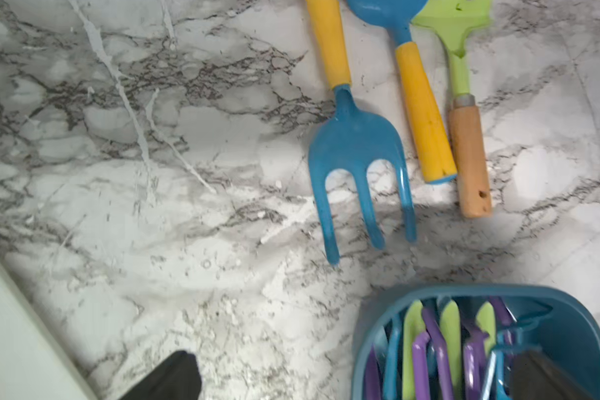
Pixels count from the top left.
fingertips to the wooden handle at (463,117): 8.6 cm right, 1.3 cm up, 17.9 cm forward
